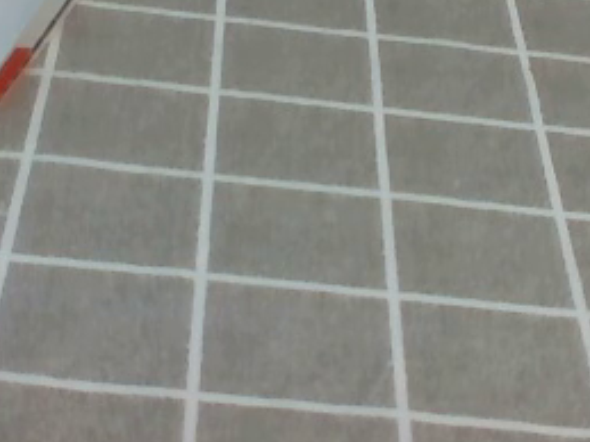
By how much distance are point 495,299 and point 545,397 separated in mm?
32

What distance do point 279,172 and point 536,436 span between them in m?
0.104

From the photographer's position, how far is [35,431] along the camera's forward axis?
0.296 metres

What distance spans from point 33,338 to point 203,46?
0.425ft

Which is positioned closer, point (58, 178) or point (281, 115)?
point (58, 178)

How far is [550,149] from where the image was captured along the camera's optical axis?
39.9 cm

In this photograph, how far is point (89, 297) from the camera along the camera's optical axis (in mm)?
328

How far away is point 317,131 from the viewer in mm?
390

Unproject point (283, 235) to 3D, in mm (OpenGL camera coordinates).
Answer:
(-3, -4, -354)

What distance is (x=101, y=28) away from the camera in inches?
16.21

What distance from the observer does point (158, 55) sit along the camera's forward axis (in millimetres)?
406

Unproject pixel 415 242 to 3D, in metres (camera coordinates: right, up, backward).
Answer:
(0.031, -0.006, -0.359)

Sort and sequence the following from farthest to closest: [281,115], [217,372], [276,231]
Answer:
1. [281,115]
2. [276,231]
3. [217,372]

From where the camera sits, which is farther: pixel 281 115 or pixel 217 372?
pixel 281 115

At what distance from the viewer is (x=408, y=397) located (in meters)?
0.318

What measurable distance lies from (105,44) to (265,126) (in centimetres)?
5.7

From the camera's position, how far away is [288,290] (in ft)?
1.114

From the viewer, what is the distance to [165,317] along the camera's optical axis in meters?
0.326

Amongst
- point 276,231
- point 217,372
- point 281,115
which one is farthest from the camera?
point 281,115

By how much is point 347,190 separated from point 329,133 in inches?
0.97

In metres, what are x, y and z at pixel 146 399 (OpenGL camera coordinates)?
(-0.033, -0.040, -0.307)

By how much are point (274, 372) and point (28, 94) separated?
0.118 meters

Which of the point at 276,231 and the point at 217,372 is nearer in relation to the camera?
the point at 217,372
